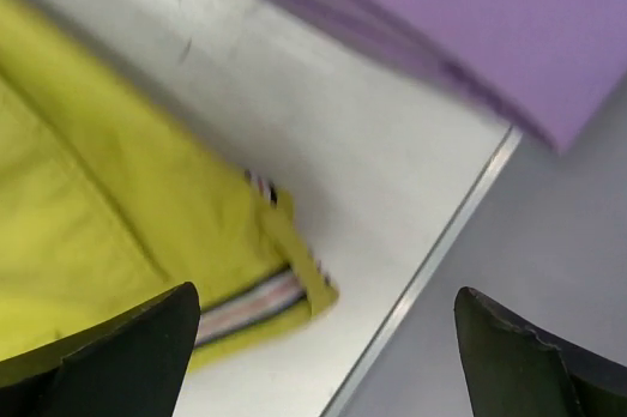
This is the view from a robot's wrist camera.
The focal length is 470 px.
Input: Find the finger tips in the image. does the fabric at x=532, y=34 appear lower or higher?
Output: higher
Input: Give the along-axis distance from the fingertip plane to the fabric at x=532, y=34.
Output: about 110 mm
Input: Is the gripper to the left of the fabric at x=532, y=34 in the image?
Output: yes
